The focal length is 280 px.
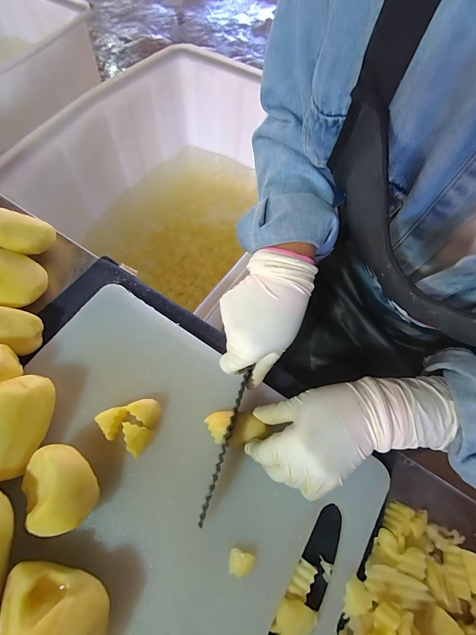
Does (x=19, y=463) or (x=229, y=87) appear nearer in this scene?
(x=19, y=463)

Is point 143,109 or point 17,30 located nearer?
point 143,109

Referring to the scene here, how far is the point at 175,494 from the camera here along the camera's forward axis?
27.9cm

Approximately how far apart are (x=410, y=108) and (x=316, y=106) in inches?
3.11

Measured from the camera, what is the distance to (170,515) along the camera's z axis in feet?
0.890

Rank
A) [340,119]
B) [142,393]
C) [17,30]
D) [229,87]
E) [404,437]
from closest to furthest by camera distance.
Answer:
[340,119]
[404,437]
[142,393]
[229,87]
[17,30]

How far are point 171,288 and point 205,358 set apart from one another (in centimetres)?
65.6

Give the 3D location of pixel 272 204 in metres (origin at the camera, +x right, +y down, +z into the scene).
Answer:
(0.033, -0.110, 0.275)

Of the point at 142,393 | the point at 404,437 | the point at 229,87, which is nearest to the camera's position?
the point at 404,437

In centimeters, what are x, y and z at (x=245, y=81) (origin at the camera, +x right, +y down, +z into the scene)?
(2.1, -71.3, 83.9)

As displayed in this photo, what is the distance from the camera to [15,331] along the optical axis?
312mm

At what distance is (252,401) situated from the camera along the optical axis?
12.52 inches

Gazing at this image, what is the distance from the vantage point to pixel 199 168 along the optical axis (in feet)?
3.616

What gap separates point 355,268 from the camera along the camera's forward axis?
36.9 cm

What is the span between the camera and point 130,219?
96.3 centimetres

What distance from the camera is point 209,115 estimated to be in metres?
0.996

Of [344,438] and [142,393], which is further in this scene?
[142,393]

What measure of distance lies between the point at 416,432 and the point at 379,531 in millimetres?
122

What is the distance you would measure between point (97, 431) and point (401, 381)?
0.298 metres

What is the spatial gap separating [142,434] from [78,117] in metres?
0.885

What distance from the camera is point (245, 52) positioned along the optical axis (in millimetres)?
2047

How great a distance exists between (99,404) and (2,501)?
0.341 feet

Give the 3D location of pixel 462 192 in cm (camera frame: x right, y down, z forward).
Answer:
(14.1, -7.9, 18.4)
